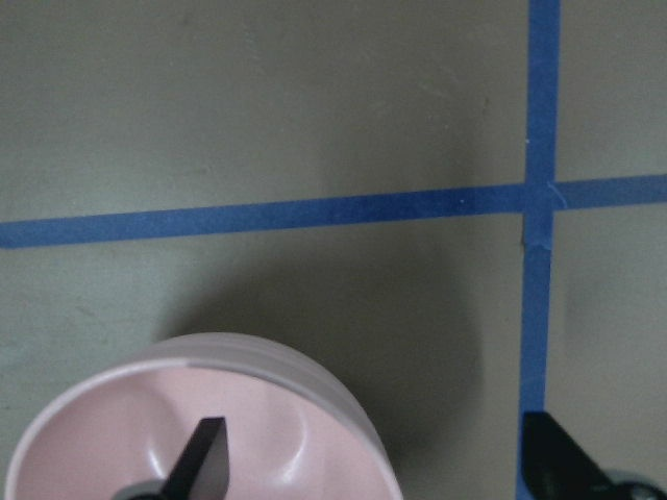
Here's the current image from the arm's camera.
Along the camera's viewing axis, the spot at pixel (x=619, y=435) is 19.1 centimeters out.
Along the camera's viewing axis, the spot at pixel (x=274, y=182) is 16.7 centimeters out.
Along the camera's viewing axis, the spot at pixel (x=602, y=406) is 18.7 centimeters out.
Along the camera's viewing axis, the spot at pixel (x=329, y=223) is 17.0 centimeters out.
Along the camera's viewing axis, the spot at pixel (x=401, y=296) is 17.7 centimeters out.
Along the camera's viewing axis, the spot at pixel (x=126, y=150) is 16.6 centimeters out.
